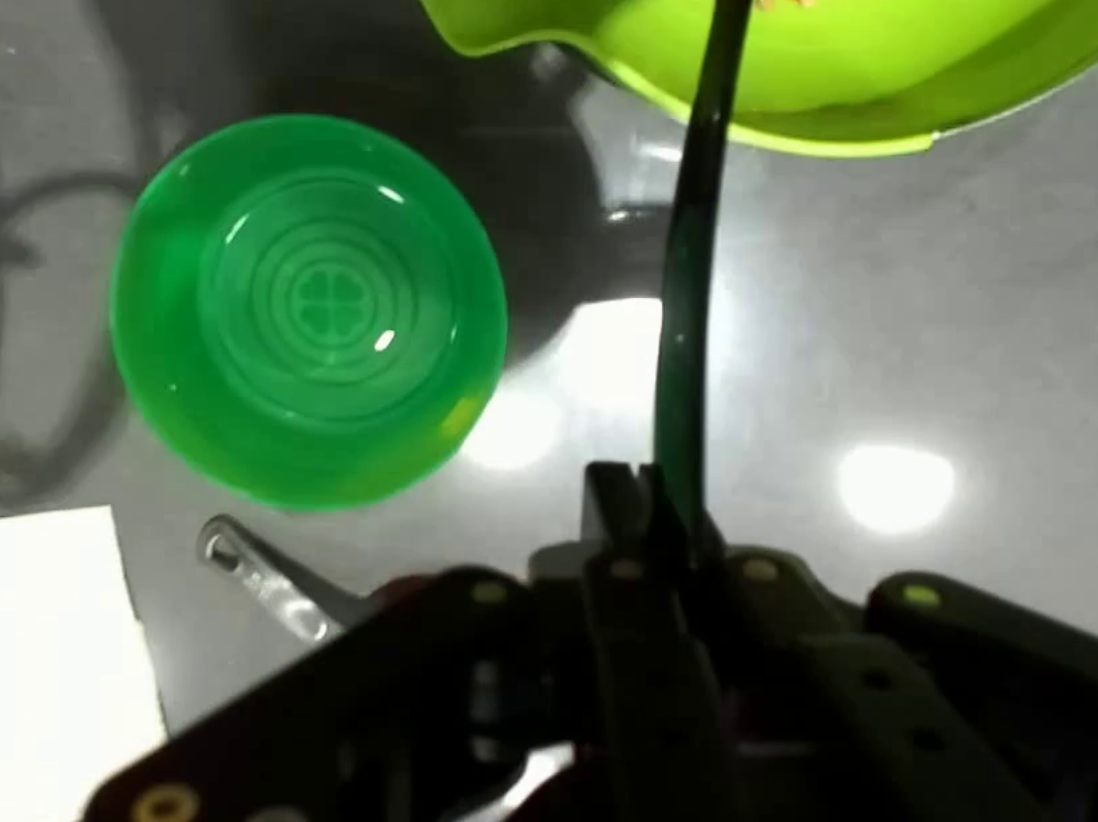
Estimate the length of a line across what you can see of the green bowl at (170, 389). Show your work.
Actual span ≈ 11.9 cm
Edges: (127, 222), (488, 402)
Apparent span = sqrt((488 - 127)^2 + (402 - 222)^2) = 403 px
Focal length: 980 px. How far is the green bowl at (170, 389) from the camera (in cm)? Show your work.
Distance from the camera = focal length * actual span / apparent span = 980 * 11.9 / 403 = 28.9 cm
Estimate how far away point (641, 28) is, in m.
0.294
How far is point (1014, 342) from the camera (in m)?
0.332
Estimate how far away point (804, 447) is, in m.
0.345
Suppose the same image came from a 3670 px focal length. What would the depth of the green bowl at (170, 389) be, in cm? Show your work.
Distance from the camera = focal length * actual span / apparent span = 3670 * 11.9 / 403 = 108.4 cm
